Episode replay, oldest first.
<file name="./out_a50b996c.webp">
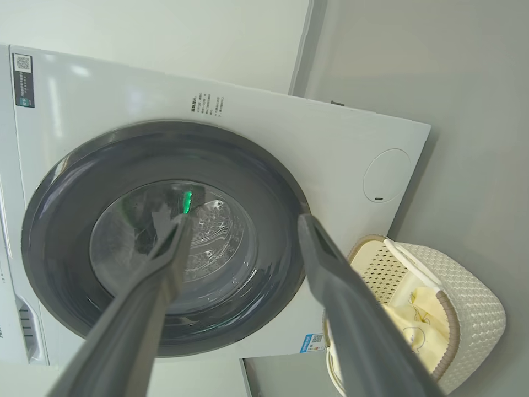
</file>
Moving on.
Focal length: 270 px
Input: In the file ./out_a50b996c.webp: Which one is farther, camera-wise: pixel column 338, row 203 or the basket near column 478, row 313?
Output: Pixel column 338, row 203.
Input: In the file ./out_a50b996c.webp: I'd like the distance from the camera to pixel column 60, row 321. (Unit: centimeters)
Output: 42.6 cm.
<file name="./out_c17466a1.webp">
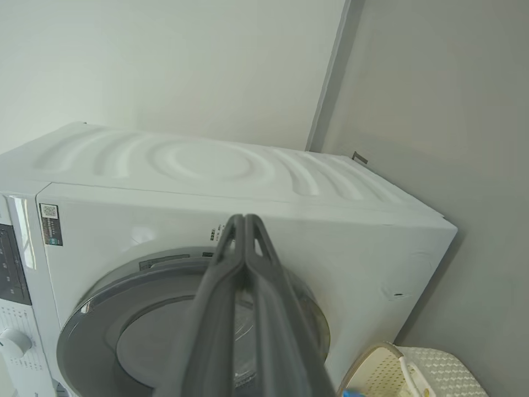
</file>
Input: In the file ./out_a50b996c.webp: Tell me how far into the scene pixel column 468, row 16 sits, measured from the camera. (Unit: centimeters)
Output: 53.3 cm.
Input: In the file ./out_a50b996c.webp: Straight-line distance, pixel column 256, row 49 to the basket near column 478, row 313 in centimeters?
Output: 95.9 cm.
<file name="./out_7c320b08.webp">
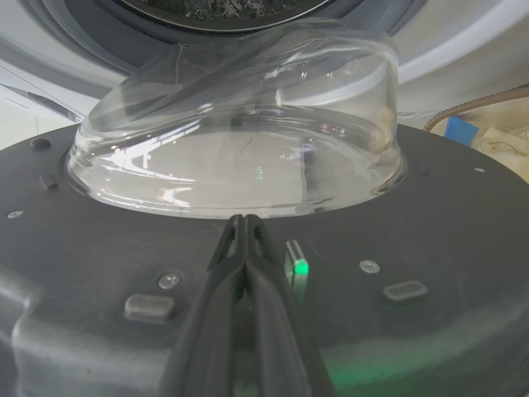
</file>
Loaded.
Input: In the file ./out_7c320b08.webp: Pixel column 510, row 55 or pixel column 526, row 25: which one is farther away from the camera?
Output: Pixel column 510, row 55.
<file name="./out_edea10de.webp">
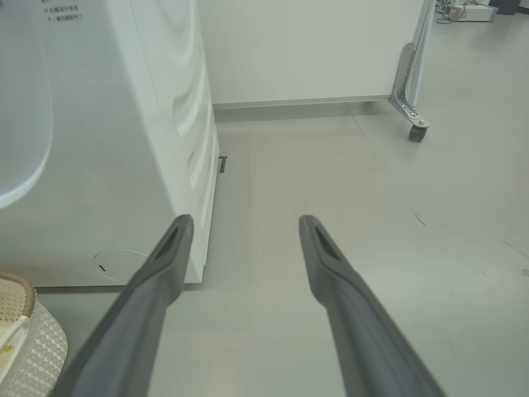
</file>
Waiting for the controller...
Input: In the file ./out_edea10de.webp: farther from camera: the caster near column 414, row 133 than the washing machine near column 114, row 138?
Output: Yes.
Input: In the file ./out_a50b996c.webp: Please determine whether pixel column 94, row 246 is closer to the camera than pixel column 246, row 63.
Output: Yes.
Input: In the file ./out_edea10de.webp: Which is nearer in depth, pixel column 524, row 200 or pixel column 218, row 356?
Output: Pixel column 218, row 356.
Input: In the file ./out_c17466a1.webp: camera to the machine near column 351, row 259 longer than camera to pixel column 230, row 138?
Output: No.
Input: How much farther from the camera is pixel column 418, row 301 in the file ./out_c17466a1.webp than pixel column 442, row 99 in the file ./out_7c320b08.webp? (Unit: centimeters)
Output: 19.0 cm.
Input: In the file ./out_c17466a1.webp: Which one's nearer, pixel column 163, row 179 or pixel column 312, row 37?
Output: Pixel column 163, row 179.
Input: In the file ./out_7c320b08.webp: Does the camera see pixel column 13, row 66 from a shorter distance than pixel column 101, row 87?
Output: Yes.
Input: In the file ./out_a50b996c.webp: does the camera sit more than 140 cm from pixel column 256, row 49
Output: No.
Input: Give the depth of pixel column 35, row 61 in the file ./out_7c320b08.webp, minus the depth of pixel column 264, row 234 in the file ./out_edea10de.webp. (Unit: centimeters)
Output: -35.1 cm.
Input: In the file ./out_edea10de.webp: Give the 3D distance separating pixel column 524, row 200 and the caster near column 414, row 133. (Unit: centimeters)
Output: 32.0 cm.
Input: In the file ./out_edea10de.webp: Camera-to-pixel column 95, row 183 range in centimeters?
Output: 30.3 cm.
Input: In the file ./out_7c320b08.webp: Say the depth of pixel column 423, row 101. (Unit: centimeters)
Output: 41.6 cm.
